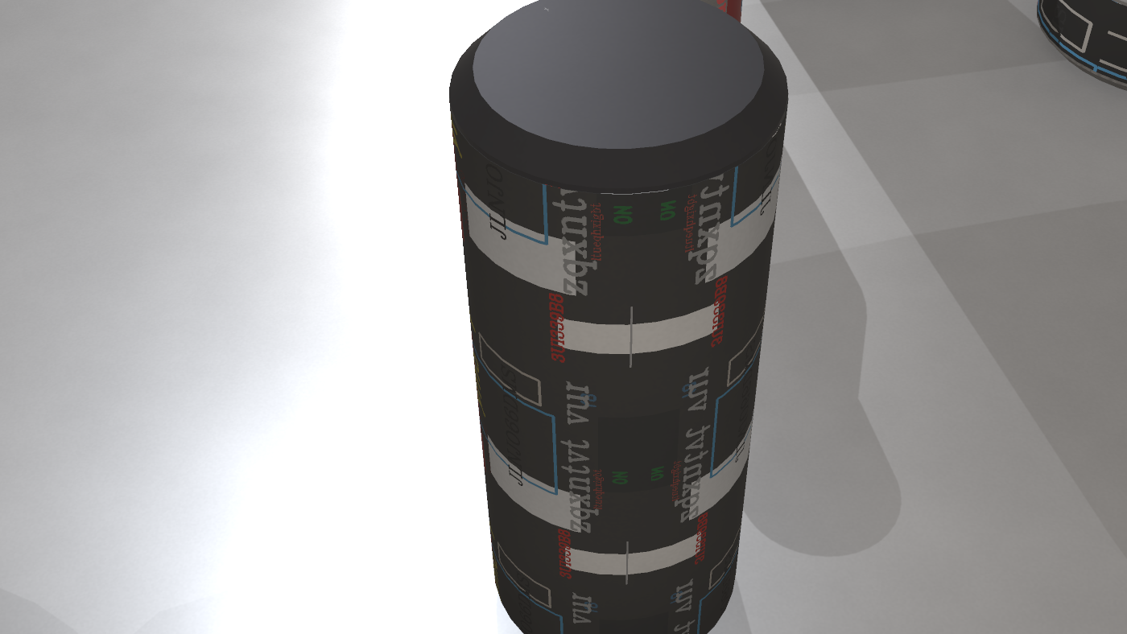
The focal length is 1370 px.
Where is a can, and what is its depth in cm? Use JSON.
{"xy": [617, 301], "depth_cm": 21.1}
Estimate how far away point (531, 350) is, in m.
0.224
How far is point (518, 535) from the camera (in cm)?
26.5
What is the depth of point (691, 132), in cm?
19.8
